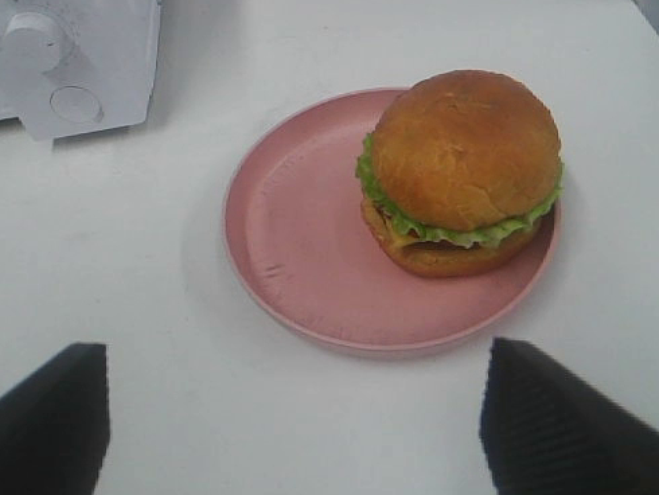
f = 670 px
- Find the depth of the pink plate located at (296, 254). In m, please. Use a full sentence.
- From where the picture was taken, the pink plate located at (296, 254) is about 0.431 metres away.
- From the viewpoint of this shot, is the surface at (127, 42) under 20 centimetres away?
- no
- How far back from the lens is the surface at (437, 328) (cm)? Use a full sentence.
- Looking through the camera, the surface at (437, 328) is about 38.9 centimetres away.
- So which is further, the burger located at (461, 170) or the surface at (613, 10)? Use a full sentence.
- Depth comparison of the burger located at (461, 170) and the surface at (613, 10): the farther is the surface at (613, 10).
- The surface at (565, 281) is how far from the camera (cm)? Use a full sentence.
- The surface at (565, 281) appears at a camera distance of 40.2 centimetres.
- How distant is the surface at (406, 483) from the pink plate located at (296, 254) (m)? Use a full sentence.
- The pink plate located at (296, 254) and the surface at (406, 483) sit about 0.154 metres from each other.
